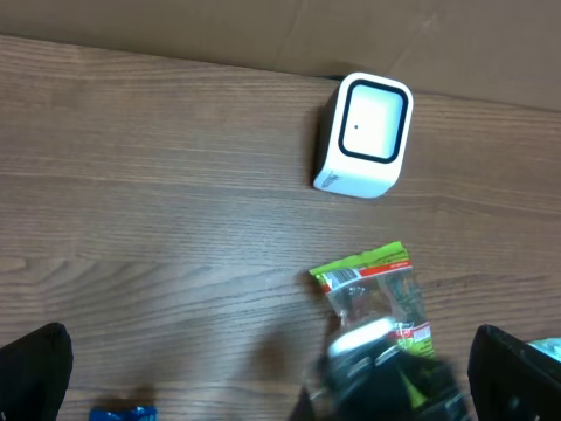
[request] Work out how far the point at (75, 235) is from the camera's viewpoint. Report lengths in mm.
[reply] 388 mm.
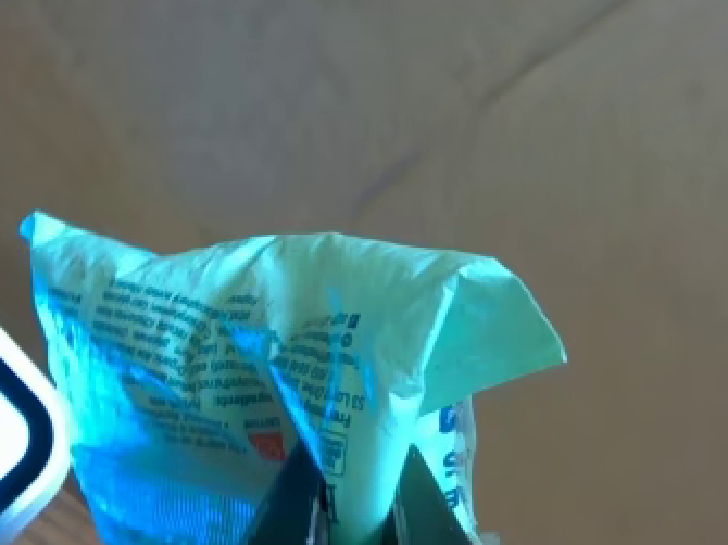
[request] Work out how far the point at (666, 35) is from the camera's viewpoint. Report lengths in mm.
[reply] 212 mm.
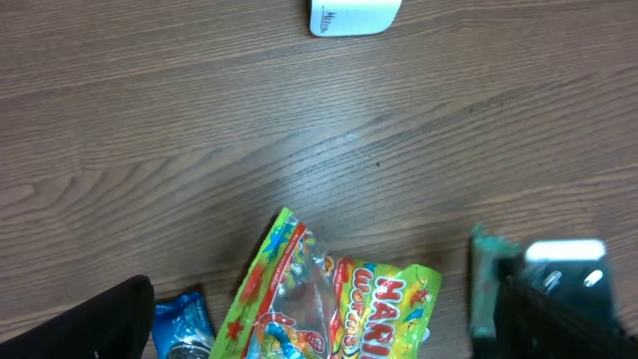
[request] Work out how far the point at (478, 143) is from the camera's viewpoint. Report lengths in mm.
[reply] 371 mm.
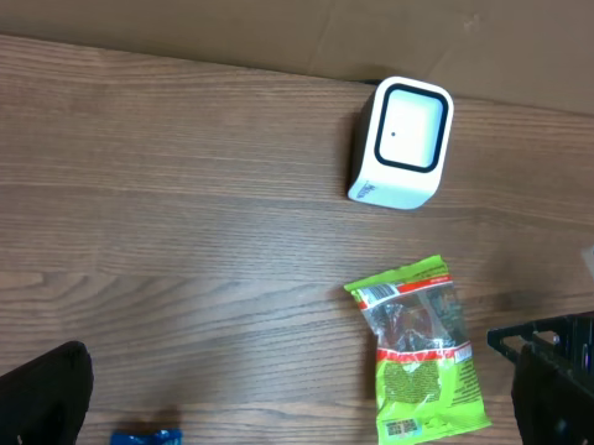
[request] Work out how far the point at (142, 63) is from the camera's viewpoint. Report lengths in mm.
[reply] 454 mm.
